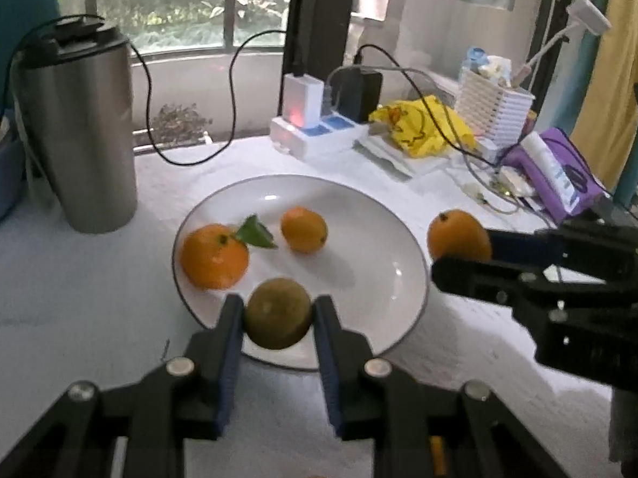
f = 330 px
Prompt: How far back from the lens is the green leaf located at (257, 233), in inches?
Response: ~8.5 in

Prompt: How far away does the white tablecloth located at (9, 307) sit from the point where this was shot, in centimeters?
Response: ~18.0 cm

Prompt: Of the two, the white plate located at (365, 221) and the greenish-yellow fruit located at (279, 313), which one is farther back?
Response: the white plate

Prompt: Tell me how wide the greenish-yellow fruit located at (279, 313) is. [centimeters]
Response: ~2.4 cm

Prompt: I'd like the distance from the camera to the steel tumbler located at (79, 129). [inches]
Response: ~7.5 in

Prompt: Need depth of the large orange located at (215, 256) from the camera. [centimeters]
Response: ~20.0 cm

